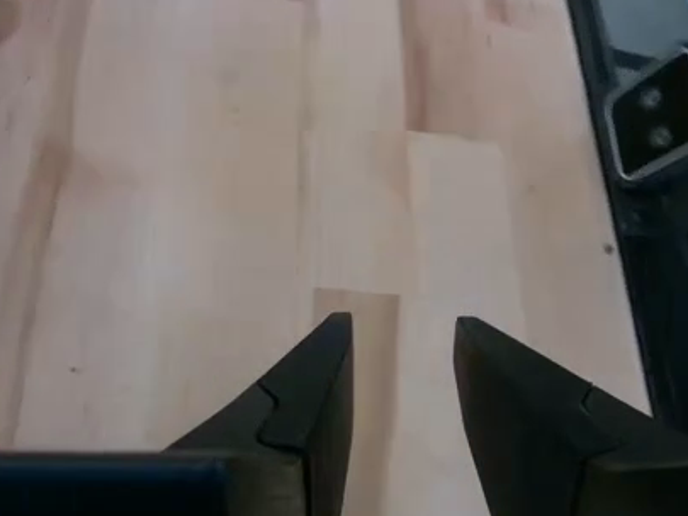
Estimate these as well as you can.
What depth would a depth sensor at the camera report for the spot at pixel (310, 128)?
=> Close to 0.210 meters.
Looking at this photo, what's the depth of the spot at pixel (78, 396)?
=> The camera is 0.157 meters from the spot at pixel (78, 396).
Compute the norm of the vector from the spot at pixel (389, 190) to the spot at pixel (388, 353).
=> ~0.063 meters
